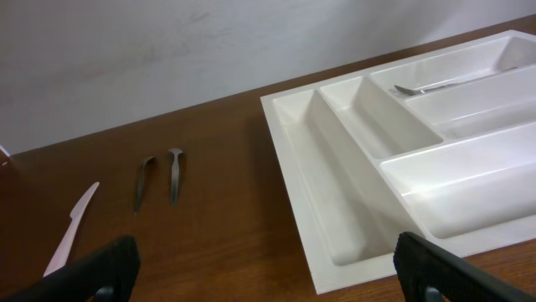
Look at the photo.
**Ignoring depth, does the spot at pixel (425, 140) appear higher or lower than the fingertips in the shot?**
Higher

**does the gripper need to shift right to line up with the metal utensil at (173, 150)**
No

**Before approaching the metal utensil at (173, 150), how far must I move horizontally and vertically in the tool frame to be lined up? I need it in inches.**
6.6 inches left; 5.3 inches down

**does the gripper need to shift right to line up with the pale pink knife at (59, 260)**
No

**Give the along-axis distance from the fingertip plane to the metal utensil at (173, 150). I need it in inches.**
Roughly 14.0 inches

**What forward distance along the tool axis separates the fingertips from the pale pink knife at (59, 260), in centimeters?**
Roughly 16.6 centimeters

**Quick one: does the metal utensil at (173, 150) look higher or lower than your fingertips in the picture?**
Higher

